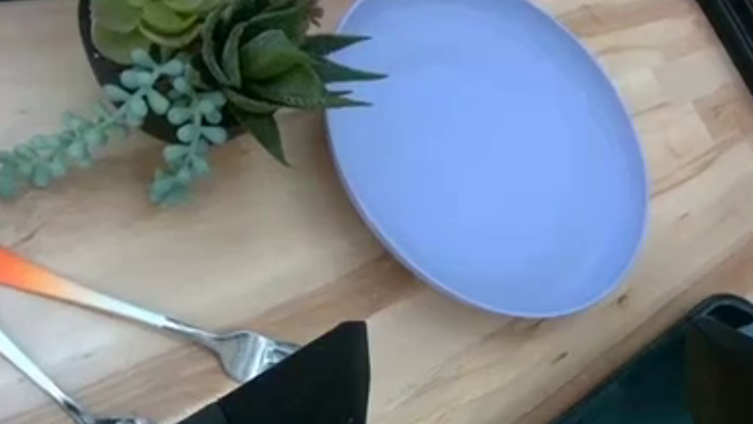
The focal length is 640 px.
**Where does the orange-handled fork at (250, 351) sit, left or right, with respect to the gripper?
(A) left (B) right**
A

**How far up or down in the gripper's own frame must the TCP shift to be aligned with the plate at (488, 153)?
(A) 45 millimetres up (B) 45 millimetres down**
B

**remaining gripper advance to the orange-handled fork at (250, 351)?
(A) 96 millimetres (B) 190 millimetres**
B

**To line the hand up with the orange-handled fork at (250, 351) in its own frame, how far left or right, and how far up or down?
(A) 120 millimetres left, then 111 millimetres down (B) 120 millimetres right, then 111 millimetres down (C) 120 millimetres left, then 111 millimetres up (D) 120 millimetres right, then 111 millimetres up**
A

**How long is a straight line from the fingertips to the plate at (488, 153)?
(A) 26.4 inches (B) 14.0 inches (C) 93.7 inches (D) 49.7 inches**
B

